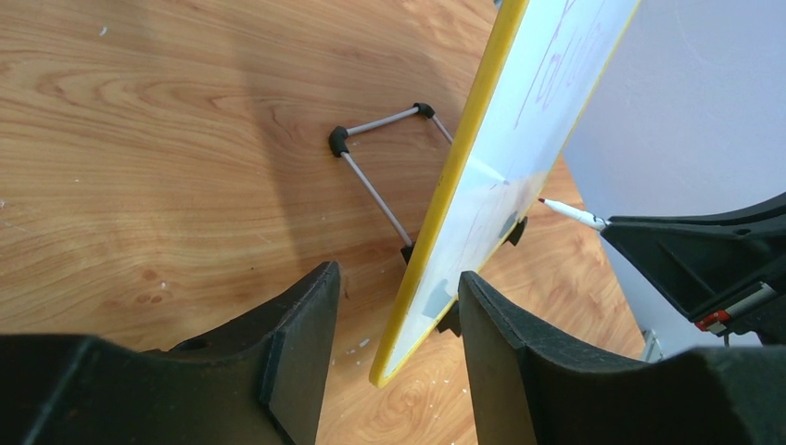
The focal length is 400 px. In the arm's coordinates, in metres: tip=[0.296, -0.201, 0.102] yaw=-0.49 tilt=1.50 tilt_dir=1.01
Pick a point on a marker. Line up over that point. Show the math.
Marker: at (564, 209)
Where the gripper would land: (274, 335)
Error right in the image ≈ 0.174 m
Error up in the image ≈ 0.121 m
Image right, in the arm's axes = (cos(yaw), sin(yaw)) = (cos(-0.49), sin(-0.49)) = (0.882, -0.471)
Image up, in the arm's axes = (-sin(yaw), cos(yaw)) = (0.471, 0.882)
Move = error right · image right + error up · image up = 0.174 · (0.882, -0.471) + 0.121 · (0.471, 0.882) = (0.210, 0.025) m
Goal = tip + move = (0.296, -0.201) + (0.210, 0.025) = (0.506, -0.176) m
Distance to move = √(0.210² + 0.025²) = 0.211 m
Lined up already (within 0.02 m)? 0.211 ≥ 0.02, so no
